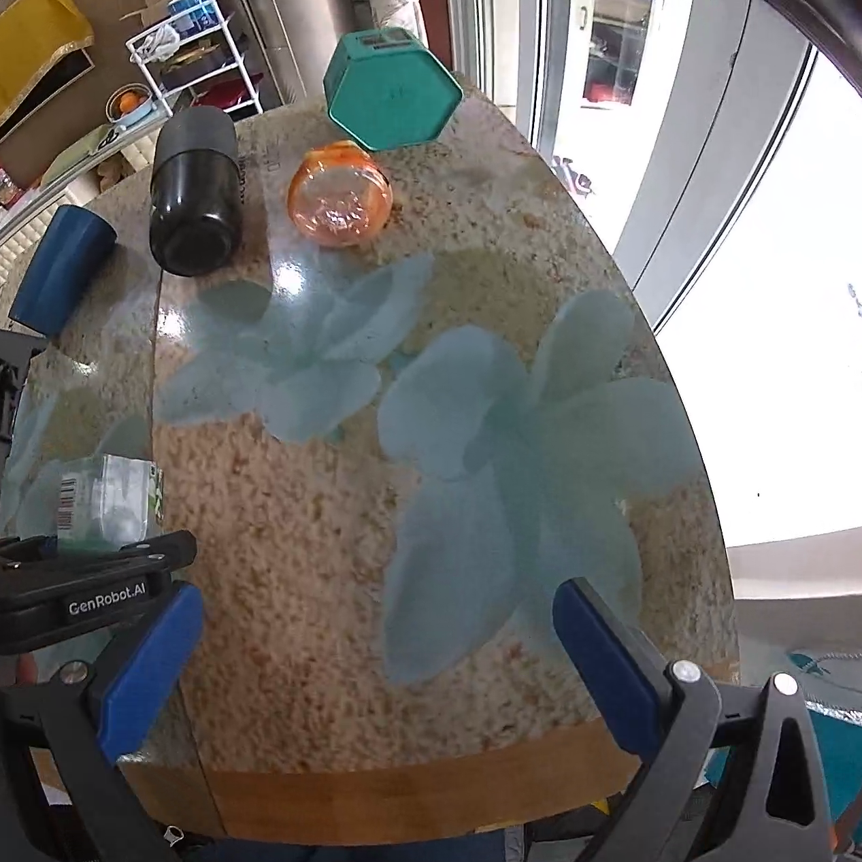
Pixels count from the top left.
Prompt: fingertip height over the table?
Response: about 2.9 inches

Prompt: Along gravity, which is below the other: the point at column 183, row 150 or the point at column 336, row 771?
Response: the point at column 336, row 771

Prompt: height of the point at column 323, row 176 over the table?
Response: about 2.4 inches

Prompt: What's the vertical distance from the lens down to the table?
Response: about 8.1 inches

